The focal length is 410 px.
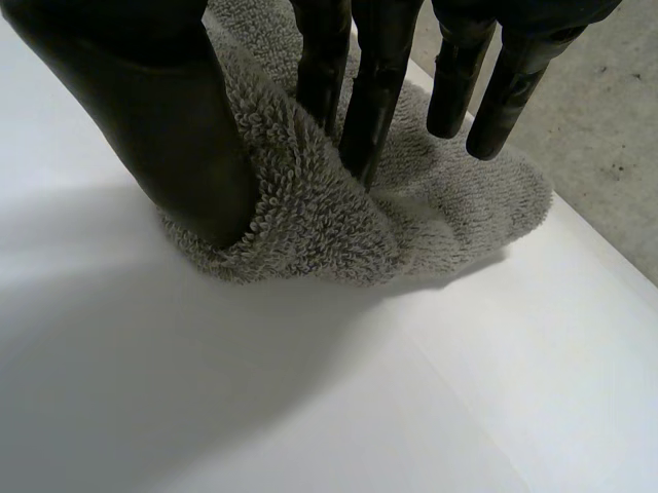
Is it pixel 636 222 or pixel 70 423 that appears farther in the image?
pixel 636 222

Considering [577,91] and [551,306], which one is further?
[577,91]

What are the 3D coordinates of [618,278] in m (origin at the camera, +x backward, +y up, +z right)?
(-0.485, -0.043, 0.354)

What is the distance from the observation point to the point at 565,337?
35.5 centimetres

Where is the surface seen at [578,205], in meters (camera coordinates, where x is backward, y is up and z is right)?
(-0.583, 0.054, 0.367)

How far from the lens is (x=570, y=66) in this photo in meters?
0.563

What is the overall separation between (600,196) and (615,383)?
0.317 m

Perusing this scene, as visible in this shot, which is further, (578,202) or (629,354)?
(578,202)

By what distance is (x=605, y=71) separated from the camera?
1.772ft

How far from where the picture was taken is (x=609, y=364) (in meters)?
0.359

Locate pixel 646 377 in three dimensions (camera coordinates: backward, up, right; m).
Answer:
(-0.373, -0.125, 0.298)

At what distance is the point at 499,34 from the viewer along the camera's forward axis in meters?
0.620

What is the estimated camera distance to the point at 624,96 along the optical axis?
0.531m

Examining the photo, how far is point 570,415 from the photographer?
0.302m

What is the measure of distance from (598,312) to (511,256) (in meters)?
0.111

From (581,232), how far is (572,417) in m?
0.307

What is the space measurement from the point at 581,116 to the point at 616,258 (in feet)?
0.665

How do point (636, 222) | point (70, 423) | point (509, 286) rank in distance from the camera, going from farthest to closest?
point (636, 222), point (509, 286), point (70, 423)

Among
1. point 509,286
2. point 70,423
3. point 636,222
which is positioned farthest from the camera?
point 636,222

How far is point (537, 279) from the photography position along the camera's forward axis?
0.389m

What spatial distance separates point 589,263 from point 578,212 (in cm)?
14.5

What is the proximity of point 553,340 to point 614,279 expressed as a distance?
20.2 cm

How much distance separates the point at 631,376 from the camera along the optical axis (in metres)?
0.363
